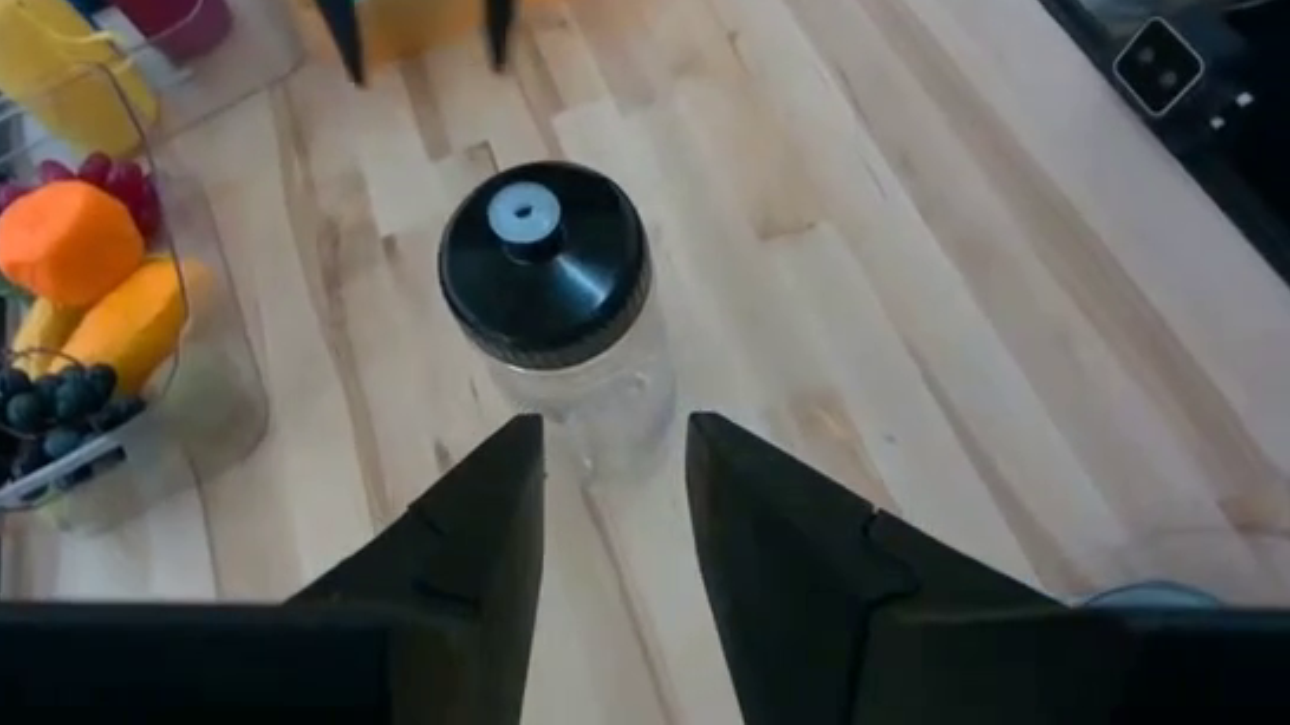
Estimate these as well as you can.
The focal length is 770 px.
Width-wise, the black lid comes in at 2.5 in.
